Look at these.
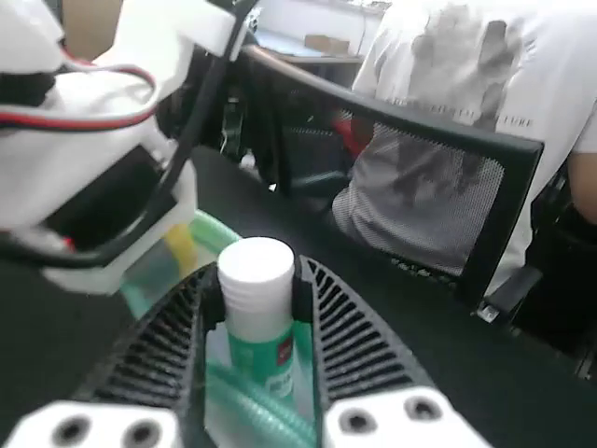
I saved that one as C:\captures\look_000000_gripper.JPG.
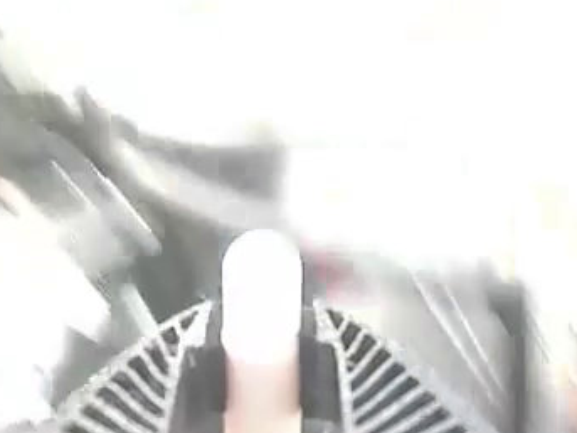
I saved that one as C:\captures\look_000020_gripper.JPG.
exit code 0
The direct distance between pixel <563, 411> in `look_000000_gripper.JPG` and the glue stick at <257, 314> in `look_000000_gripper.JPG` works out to 37.2 cm.
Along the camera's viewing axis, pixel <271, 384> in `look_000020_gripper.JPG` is 12.8 cm out.
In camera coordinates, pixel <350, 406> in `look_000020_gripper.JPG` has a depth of 10.1 cm.
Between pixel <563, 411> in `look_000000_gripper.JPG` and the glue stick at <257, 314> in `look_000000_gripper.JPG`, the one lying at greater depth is pixel <563, 411> in `look_000000_gripper.JPG`.
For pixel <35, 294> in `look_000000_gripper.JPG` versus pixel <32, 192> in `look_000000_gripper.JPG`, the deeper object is pixel <35, 294> in `look_000000_gripper.JPG`.
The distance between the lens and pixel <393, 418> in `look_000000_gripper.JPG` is 7.6 cm.
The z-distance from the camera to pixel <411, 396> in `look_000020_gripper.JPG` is 10.1 cm.
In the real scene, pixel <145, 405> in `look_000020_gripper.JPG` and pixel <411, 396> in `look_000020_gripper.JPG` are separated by 3.5 cm, point to point.
